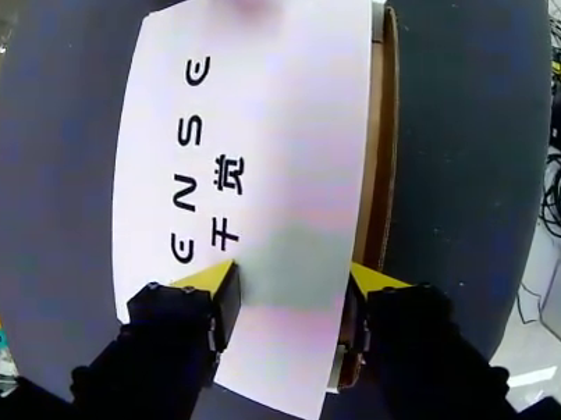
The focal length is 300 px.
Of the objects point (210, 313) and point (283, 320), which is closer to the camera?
point (210, 313)

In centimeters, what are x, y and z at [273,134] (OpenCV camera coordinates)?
(-0.3, -3.1, 11.8)

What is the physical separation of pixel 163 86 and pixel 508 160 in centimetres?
20.0

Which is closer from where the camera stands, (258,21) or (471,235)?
(258,21)

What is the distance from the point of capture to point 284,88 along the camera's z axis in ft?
0.372

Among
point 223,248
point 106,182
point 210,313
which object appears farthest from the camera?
point 106,182

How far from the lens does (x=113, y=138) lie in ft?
0.647

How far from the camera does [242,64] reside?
0.120 m

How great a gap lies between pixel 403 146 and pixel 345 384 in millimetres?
133

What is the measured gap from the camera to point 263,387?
13.8 cm

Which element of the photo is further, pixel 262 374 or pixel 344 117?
pixel 262 374

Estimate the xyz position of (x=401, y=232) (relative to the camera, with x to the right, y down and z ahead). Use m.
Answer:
(0.066, 0.014, 0.152)

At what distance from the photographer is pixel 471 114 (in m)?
0.133

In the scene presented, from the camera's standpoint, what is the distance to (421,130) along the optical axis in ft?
0.466

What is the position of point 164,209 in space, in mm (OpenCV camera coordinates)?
(-60, 1, 146)

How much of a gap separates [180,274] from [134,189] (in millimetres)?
57

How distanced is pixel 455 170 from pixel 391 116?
0.191ft

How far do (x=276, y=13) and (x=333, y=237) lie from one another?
0.101 m

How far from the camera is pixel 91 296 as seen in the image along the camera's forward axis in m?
0.227

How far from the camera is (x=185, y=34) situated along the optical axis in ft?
0.430

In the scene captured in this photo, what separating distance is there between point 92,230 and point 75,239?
32 mm

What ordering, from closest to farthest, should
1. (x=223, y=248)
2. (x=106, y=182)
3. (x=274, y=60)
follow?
(x=274, y=60) → (x=223, y=248) → (x=106, y=182)

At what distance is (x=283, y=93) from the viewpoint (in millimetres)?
114
